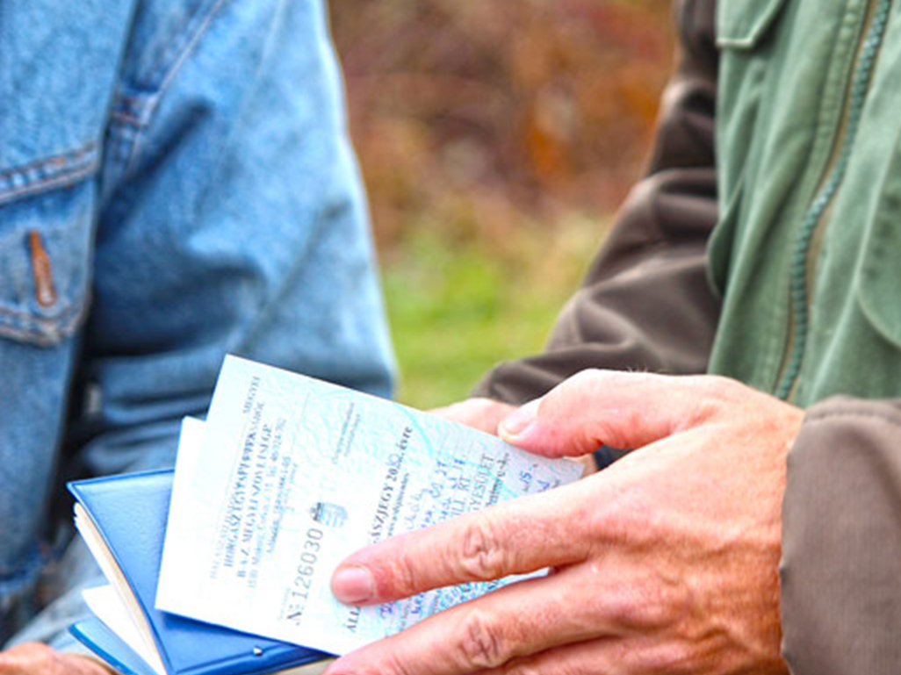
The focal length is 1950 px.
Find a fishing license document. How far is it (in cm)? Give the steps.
Position in the image: (320, 503)
Opposite edges: (165, 545), (573, 461)
Size in the image = sqrt((573 - 165)**2 + (545 - 461)**2) = 417 px
True size ~ 11.8 cm
Depth = focal length * true size / size in the image = 1950 * 11.8 / 417 = 55.2 cm
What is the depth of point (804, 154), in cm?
66.2
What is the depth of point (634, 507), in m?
0.56
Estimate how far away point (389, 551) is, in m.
0.55
